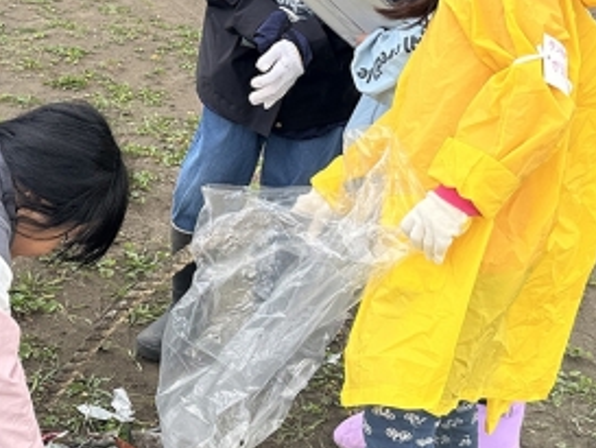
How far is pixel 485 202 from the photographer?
187 centimetres

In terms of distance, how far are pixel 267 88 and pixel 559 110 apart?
2.99ft

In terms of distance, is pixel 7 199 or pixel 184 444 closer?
pixel 7 199

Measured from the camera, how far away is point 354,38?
2579mm

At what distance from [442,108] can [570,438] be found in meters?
1.37

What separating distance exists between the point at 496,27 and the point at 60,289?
1954 mm

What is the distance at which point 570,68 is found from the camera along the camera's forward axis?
190 centimetres

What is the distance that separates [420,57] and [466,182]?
285mm

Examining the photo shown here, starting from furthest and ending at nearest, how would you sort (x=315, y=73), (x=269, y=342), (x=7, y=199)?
(x=315, y=73) > (x=269, y=342) > (x=7, y=199)

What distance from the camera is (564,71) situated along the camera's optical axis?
6.08 ft

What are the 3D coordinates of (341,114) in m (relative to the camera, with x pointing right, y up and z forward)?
(0.11, 0.28, 2.86)

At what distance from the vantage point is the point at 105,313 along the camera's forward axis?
3263mm

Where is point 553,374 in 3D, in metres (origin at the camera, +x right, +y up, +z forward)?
(0.47, -0.28, 2.19)

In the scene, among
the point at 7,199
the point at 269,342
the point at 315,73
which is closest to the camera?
the point at 7,199

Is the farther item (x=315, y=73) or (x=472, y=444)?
(x=315, y=73)

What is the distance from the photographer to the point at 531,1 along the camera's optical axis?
1851mm

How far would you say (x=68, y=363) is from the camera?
305 centimetres

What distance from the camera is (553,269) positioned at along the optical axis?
206 cm

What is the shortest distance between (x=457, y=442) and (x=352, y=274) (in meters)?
0.45

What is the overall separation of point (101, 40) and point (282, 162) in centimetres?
310

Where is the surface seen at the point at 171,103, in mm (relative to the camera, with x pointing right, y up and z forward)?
(-575, 546, 5019)

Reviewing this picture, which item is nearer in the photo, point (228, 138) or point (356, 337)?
point (356, 337)

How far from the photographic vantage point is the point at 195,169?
2.92 meters
